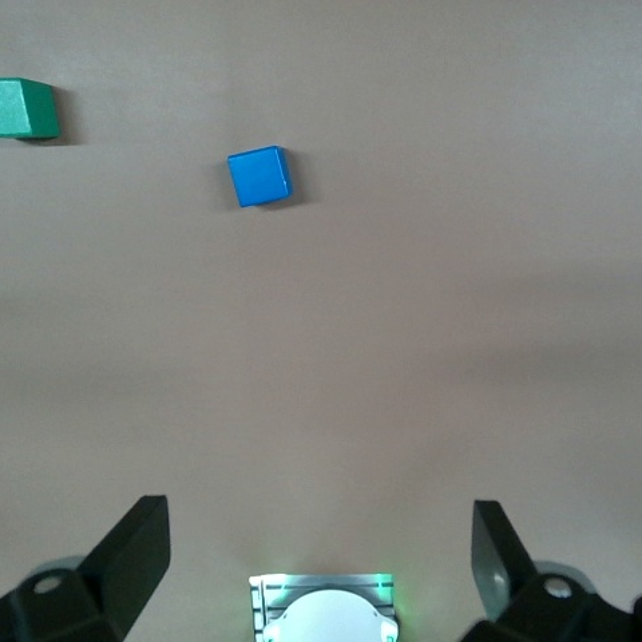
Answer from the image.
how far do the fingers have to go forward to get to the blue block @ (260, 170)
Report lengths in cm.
35.3 cm.

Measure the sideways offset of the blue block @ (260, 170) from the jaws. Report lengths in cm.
Left: 8.2 cm.

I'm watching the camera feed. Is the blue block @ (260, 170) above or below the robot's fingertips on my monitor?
Above.

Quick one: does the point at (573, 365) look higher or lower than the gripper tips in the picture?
Higher.

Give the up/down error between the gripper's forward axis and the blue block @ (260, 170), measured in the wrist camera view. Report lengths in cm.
Up: 16.6 cm.

